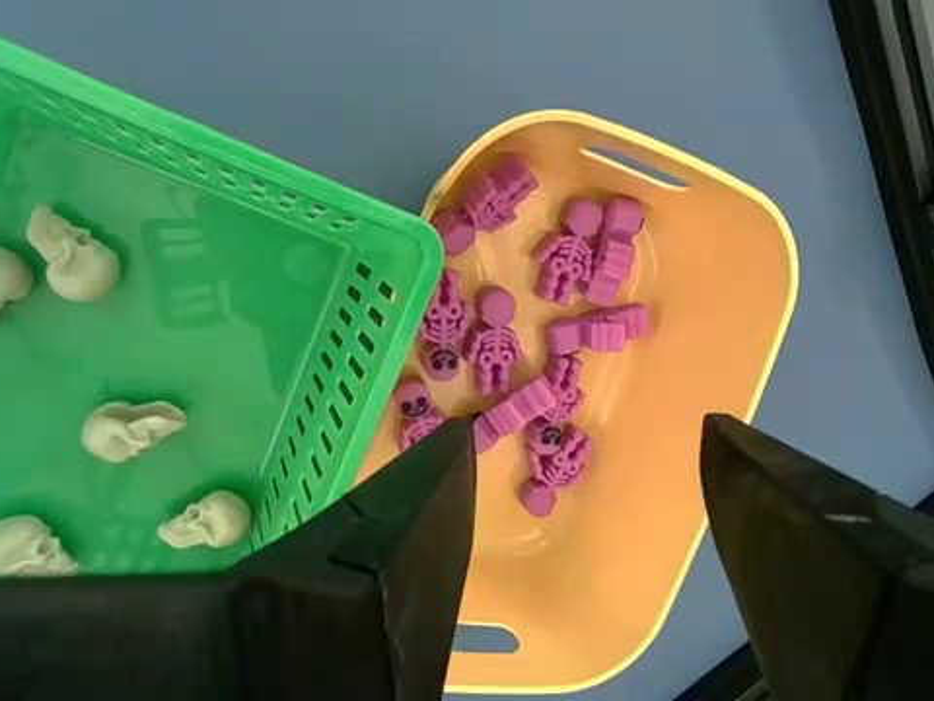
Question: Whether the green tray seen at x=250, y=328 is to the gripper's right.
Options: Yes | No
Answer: No

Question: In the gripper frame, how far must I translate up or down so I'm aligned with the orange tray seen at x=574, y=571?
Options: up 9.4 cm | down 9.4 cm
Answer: down 9.4 cm

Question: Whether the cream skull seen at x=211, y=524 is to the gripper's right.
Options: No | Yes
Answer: No

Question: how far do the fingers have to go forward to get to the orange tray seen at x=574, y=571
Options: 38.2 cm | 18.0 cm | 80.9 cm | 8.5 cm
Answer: 8.5 cm

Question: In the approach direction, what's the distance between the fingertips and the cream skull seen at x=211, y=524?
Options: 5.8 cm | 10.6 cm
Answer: 5.8 cm

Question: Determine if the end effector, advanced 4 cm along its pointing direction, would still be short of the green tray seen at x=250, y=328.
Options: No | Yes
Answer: Yes

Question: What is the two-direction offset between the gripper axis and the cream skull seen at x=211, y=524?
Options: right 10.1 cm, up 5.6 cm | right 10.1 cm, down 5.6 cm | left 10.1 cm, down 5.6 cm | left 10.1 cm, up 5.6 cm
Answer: left 10.1 cm, down 5.6 cm

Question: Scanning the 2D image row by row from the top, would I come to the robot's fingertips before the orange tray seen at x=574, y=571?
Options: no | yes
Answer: yes

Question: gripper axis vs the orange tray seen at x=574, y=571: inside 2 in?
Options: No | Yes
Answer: No

